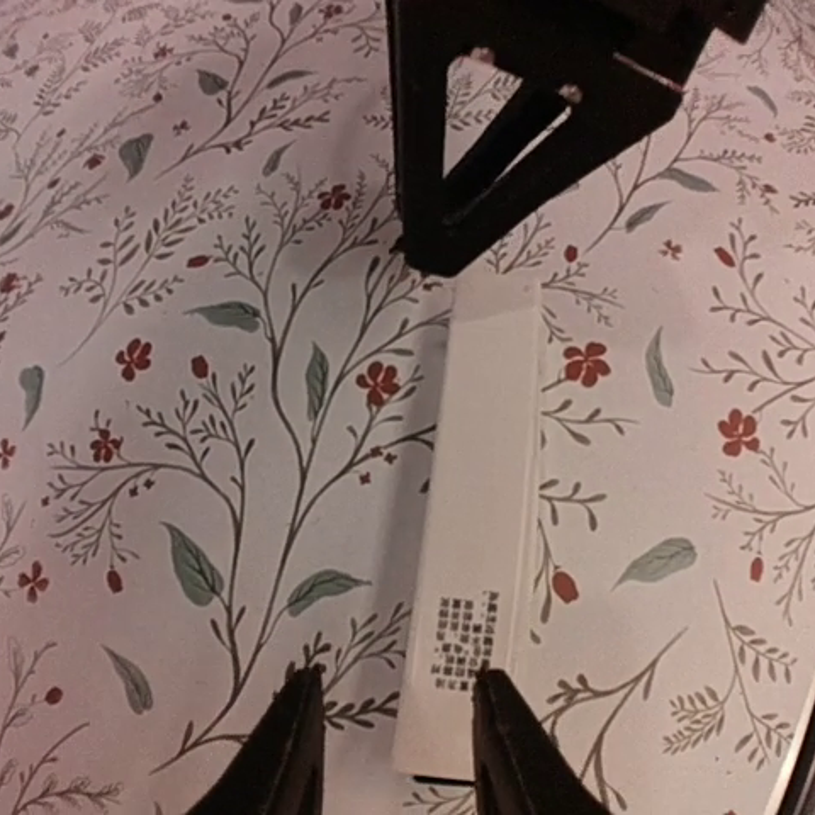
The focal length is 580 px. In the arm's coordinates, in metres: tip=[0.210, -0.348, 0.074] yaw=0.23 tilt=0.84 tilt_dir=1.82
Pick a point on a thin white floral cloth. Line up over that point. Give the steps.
Thin white floral cloth: at (151, 348)
Going straight down, the gripper lands at: (404, 672)
Gap right in the picture: about -0.097 m
Gap up in the picture: about 0.110 m
Picture right, in the arm's axes = (cos(yaw), sin(yaw)) = (cos(0.23), sin(0.23)) = (0.974, 0.228)
Picture up, in the arm's axes = (-sin(yaw), cos(yaw)) = (-0.228, 0.974)
Move = gap right * picture right + gap up * picture up = -0.097 * (0.974, 0.228) + 0.110 * (-0.228, 0.974) = (-0.120, 0.085) m
Target = tip + move = (0.210, -0.348) + (-0.120, 0.085) = (0.090, -0.263) m
Length of the move = sqrt((-0.120)^2 + 0.085^2) = 0.147 m
Lined up before the move (within 0.02 m)? 0.147 >= 0.02, so no
